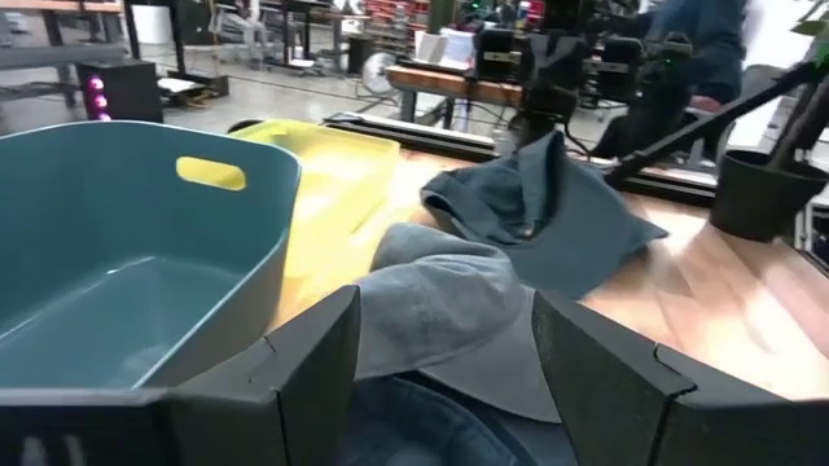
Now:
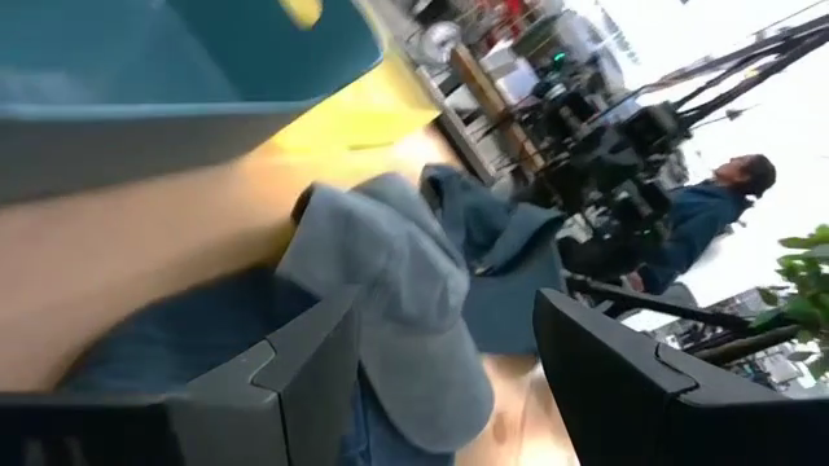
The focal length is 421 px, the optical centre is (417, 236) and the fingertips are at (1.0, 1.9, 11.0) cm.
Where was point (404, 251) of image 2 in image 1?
[427, 286]
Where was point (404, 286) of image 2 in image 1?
[449, 311]
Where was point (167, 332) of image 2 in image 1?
out of view
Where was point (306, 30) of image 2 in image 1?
[243, 188]
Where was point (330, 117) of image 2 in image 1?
[317, 222]
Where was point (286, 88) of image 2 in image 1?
[262, 242]
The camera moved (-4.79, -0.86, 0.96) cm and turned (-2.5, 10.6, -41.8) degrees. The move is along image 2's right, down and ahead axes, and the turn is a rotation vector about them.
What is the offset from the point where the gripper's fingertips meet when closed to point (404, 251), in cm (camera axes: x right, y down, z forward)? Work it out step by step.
Same point in image 1: (427, 286)
Lens distortion: small
Without the rotation = (427, 286) rotated by (2.5, -10.6, 41.8) degrees = (325, 236)
Parallax in x = 325 − 404 = -79 px
Pixels from centre = 325 − 417 = -92 px
Depth = (focal length × move right − pixels from centre × move ahead) ÷ parallax = (421 × (-4.79) − (-92) × 0.96) ÷ (-79) = (-2016.59 − (-88.32)) ÷ (-79) = -1928.27 ÷ (-79) = 24.4 cm
Right of the camera = (x − centre x) × depth ÷ focal length = (404 − 417) × 24.4 ÷ 421 = -0.8 cm
Down from the camera = (y − centre y) × depth ÷ focal length = (251 − 236) × 24.4 ÷ 421 = 0.9 cm
Offset = (right, down, depth) − fingertips = (-0.8, 0.9, 24.4) − (1.0, 1.9, 11.0) = (-1.8, -1.0, 13.4) cm
If I closed now, would that point be between the fingertips? no
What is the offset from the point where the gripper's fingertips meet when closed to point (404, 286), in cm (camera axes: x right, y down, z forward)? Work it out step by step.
Same point in image 1: (449, 311)
Lens distortion: small
Without the rotation = (449, 311) rotated by (2.5, -10.6, 41.8) degrees = (325, 269)
Parallax in x = 325 − 404 = -79 px
Pixels from centre = 325 − 417 = -92 px
Depth = (focal length × move right − pixels from centre × move ahead) ÷ parallax = (421 × (-4.79) − (-92) × 0.96) ÷ (-79) = (-2016.59 − (-88.32)) ÷ (-79) = -1928.27 ÷ (-79) = 24.4 cm
Right of the camera = (x − centre x) × depth ÷ focal length = (404 − 417) × 24.4 ÷ 421 = -0.8 cm
Down from the camera = (y − centre y) × depth ÷ focal length = (286 − 236) × 24.4 ÷ 421 = 2.9 cm
Offset = (right, down, depth) − fingertips = (-0.8, 2.9, 24.4) − (1.0, 1.9, 11.0) = (-1.8, 1.0, 13.4) cm
If I closed now, would that point be between the fingertips? no
